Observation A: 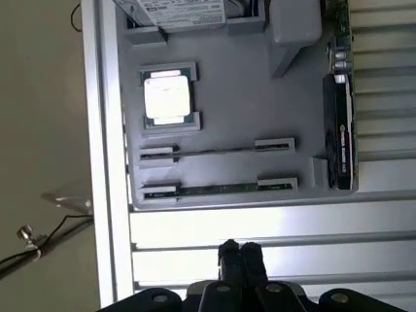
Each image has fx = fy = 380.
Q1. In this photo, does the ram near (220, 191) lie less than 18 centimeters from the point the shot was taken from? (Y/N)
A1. N

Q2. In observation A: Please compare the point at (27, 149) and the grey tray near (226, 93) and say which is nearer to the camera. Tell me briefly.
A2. The grey tray near (226, 93), I think.

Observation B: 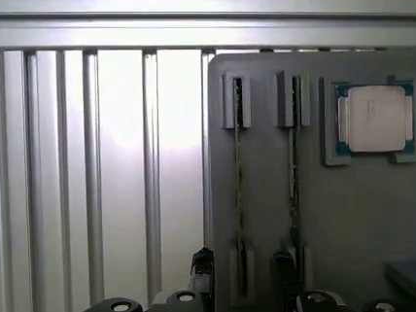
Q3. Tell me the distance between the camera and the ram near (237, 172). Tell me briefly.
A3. 24.8 centimeters from the camera.

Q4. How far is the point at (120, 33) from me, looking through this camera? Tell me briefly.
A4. Close to 25.2 centimeters.

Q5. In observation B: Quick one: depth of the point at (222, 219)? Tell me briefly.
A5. About 25.3 centimeters.

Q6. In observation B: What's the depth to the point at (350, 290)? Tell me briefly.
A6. 25.7 centimeters, roughly.

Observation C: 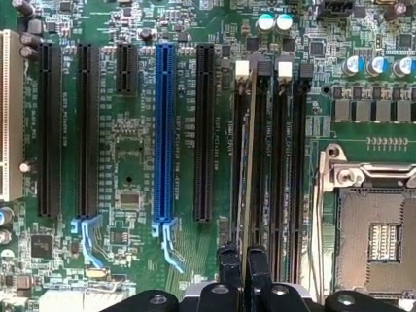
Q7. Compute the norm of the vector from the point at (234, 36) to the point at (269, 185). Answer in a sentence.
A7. My estimate is 8.0 centimeters.

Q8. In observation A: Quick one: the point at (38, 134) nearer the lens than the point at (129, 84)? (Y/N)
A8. N

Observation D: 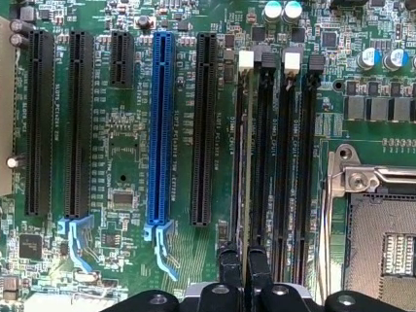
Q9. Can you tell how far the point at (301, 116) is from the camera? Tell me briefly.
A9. Roughly 17.9 centimeters from the viewpoint.

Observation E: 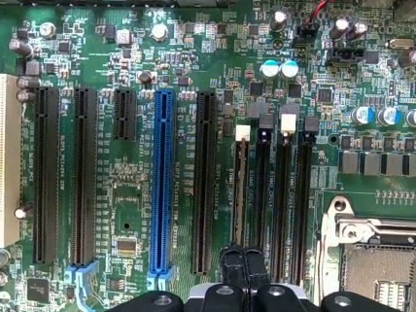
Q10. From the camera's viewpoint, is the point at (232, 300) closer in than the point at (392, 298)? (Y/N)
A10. Y

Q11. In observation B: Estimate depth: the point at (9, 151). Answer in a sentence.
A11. That's 25.3 centimeters.

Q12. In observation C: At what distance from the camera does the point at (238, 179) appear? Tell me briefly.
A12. Maybe 20.0 centimeters.

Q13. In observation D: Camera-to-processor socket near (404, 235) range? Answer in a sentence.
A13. I'd estimate 17.9 centimeters.

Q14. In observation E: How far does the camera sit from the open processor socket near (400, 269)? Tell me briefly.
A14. 18.6 centimeters from the camera.

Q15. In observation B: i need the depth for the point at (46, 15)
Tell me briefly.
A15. 25.1 centimeters, roughly.

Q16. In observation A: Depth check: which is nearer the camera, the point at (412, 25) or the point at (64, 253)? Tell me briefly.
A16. Going with the point at (412, 25).

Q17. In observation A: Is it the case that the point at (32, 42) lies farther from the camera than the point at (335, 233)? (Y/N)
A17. Y

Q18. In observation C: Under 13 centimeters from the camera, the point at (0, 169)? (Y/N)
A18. N

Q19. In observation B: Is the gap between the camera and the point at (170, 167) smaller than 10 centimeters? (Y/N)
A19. N

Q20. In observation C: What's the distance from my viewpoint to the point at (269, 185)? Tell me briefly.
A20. Close to 19.8 centimeters.

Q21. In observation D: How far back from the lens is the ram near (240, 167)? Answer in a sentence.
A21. I'd say 18.4 centimeters.

